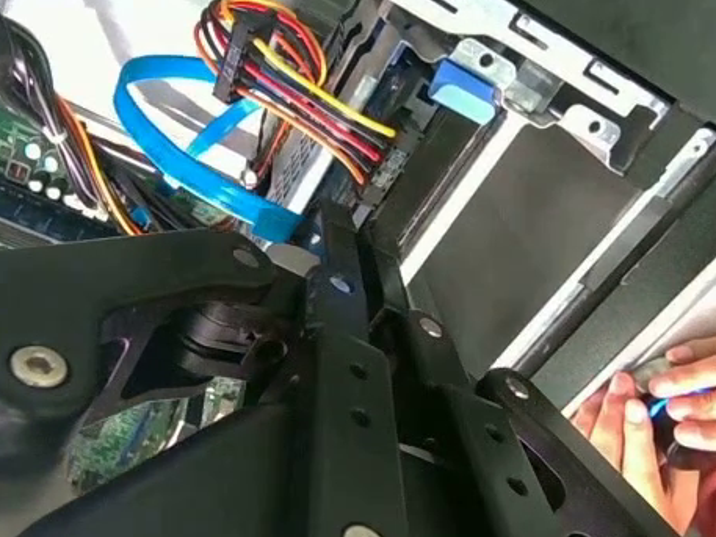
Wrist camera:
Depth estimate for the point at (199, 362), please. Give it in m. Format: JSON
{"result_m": 0.106}

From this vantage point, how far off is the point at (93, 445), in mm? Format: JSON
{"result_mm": 406}

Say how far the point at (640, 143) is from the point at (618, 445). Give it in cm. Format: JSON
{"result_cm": 31.9}

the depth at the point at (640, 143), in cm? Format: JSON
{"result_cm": 16.4}

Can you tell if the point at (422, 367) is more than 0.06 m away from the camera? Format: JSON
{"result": true}

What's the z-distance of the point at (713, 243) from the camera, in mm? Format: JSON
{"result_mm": 174}

